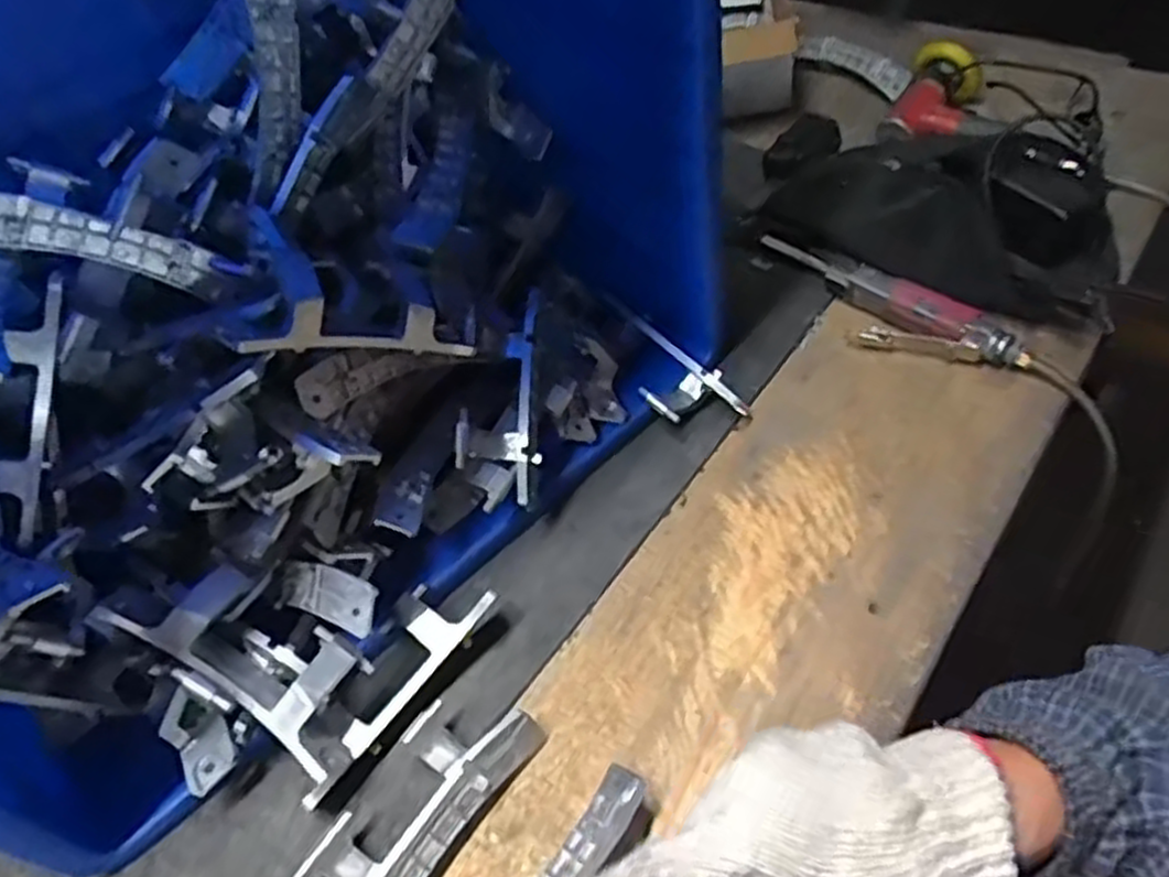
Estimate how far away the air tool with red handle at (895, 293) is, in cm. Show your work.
Opposite edges: (761, 244), (1033, 358)
Real size ~ 23.7 cm
Apparent size = sqrt((1033 - 761)**2 + (358 - 244)**2) = 295 px
Focal length ~ 840 px
Depth = focal length * real size / apparent size = 840 * 23.7 / 295 = 67.5 cm
